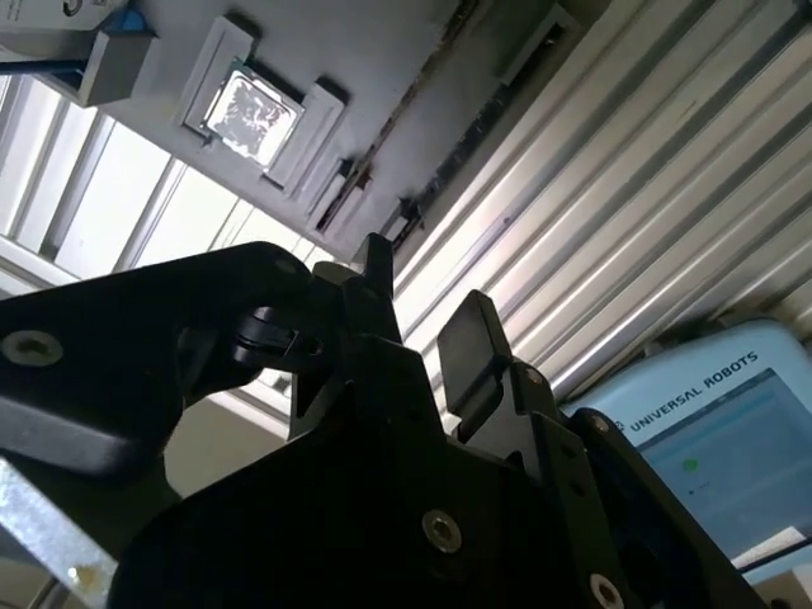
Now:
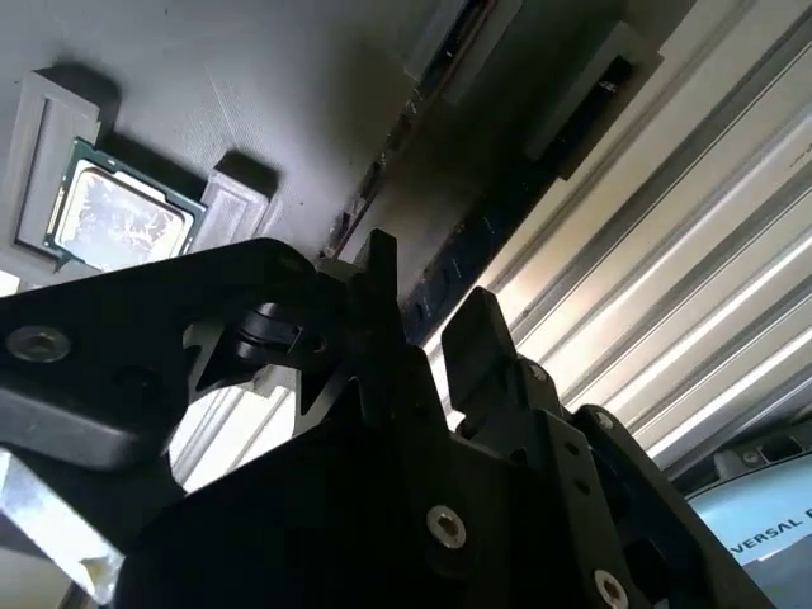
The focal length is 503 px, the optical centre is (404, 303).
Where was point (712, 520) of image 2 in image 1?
[637, 384]
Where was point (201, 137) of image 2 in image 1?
[306, 65]
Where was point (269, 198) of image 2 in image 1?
[344, 106]
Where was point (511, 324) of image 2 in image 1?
[495, 219]
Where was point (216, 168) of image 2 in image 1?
[314, 82]
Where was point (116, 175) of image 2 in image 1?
[254, 82]
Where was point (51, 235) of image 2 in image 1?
[206, 120]
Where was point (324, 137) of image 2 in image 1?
[380, 70]
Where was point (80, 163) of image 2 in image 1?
[235, 72]
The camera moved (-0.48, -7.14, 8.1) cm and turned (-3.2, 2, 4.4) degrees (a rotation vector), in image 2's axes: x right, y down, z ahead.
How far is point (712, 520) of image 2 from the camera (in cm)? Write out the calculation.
Same point in image 1: (637, 384)
Lens distortion: small
With the camera's turn undone = (637, 384) rotated by (3.2, -2, -4.4) degrees = (619, 337)
Parallax in y = 337 - 520 = -183 px
Pixels from centre = 337 - 303 = 34 px
Depth = (focal length * move down - pixels from centre * move ahead) / parallax = (503 * (-7.14) - 34 * 8.1) / (-183) = (-3591.42 - 275.4) / (-183) = -3866.82 / (-183) = 21.1 cm
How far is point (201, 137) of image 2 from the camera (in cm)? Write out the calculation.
Same point in image 1: (306, 65)
Lens distortion: small
With the camera's turn undone = (306, 65) rotated by (3.2, -2, -4.4) degrees = (265, 37)
Parallax in y = 37 - 137 = -100 px
Pixels from centre = 37 - 303 = -266 px
Depth = (focal length * move down - pixels from centre * move ahead) / parallax = (503 * (-7.14) - (-266) * 8.1) / (-100) = (-3591.42 - (-2154.6)) / (-100) = -1436.82 / (-100) = 14.4 cm
